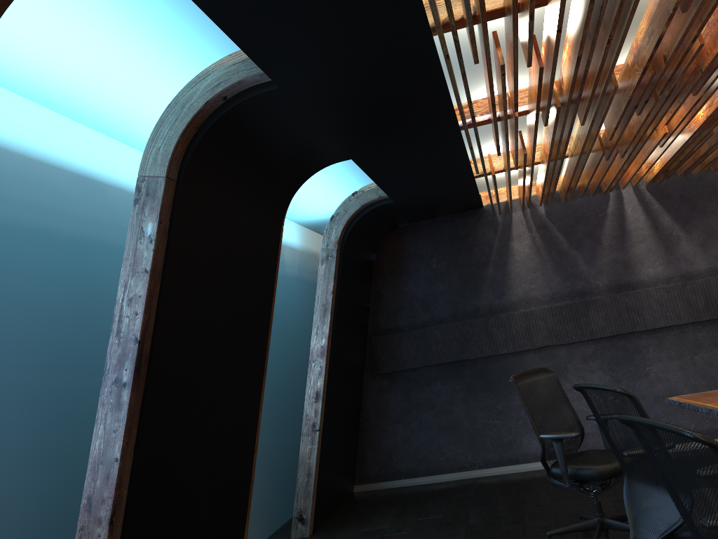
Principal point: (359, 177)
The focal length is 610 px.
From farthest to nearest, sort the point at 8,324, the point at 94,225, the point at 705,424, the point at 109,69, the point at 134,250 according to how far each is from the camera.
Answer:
the point at 705,424 > the point at 94,225 > the point at 109,69 > the point at 8,324 > the point at 134,250

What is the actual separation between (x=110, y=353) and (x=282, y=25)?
1873 mm

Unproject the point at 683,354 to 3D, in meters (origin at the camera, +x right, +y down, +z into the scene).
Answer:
(3.62, 1.97, 6.87)

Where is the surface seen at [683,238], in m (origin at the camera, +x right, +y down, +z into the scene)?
(3.77, 0.71, 7.14)

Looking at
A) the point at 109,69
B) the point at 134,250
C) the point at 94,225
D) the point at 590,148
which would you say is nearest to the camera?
the point at 134,250

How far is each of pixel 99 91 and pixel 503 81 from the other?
2679 millimetres

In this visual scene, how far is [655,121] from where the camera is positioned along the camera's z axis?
16.0ft

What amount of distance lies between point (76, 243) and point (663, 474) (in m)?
3.76

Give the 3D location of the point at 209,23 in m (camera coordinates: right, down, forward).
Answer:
(-0.88, -0.90, 3.62)

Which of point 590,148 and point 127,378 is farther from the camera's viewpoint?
point 590,148

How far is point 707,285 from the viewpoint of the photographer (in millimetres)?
6949

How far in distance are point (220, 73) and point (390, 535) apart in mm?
4410

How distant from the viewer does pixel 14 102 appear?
13.1 ft

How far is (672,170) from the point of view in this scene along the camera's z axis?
6.65 m

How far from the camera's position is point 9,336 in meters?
3.55

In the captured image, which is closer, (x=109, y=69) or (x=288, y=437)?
(x=109, y=69)

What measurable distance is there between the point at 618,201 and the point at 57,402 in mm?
6252

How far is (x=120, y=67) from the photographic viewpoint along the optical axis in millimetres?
3928

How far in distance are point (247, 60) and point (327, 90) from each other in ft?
1.60

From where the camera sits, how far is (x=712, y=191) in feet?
23.5

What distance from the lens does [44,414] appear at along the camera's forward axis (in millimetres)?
3667

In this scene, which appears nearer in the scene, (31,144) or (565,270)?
(31,144)

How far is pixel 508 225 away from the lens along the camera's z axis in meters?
7.66
